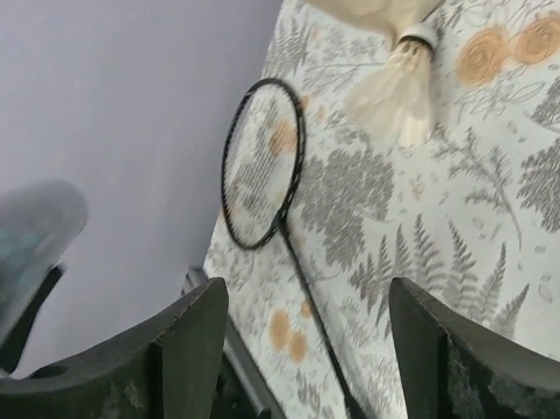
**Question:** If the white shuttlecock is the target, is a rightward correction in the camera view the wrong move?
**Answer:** no

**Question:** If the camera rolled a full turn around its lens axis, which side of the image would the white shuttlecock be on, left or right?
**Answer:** right

